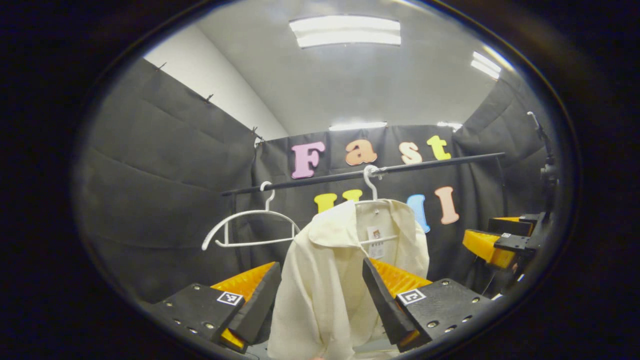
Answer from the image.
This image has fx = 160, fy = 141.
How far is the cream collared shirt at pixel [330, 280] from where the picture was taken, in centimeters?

It's 23.1 cm away.

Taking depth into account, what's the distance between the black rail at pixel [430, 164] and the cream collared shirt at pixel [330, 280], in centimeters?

It comes to 38.1 cm.

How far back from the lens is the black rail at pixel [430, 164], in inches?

13.4 in, roughly.

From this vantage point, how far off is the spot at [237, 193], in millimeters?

Around 513 mm.

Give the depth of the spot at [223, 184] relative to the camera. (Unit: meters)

Its depth is about 0.952 m.

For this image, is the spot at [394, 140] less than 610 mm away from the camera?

no

